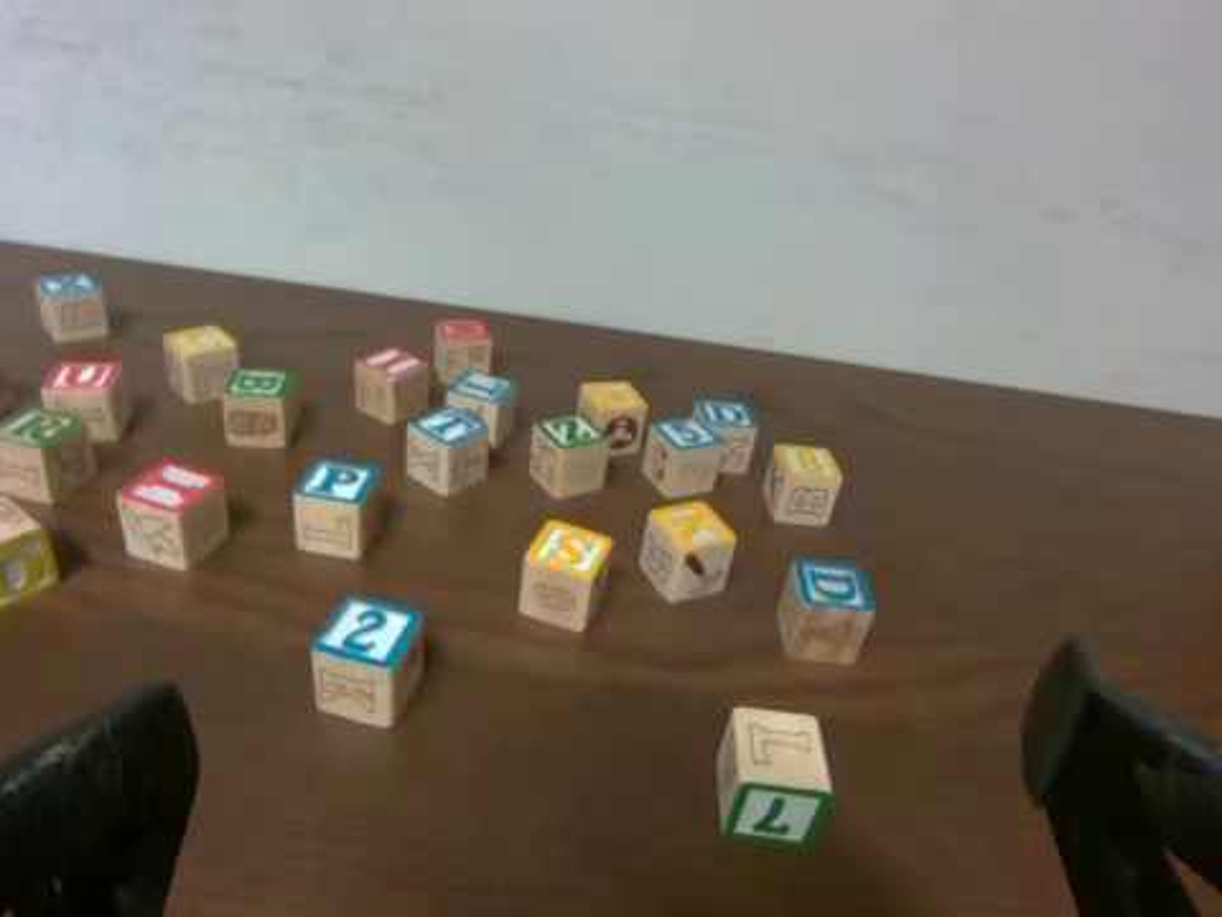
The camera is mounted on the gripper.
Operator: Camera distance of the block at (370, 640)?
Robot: 28.3 centimeters
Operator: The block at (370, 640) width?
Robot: 3.9 centimeters
